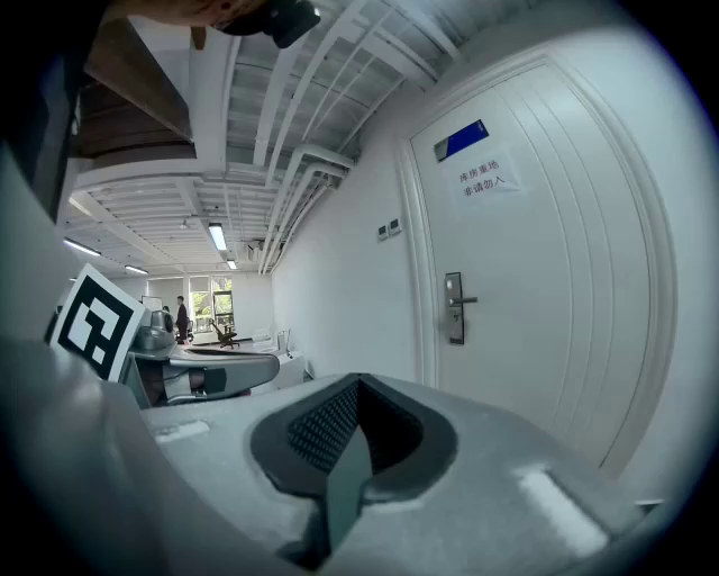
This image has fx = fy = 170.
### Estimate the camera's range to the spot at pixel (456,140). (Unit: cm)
60.7

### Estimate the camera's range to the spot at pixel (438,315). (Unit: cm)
78.8

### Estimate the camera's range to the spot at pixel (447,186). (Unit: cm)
69.4

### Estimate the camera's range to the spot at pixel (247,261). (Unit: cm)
408.8

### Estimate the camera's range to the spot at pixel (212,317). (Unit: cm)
407.1

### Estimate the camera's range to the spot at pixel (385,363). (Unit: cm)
109.9

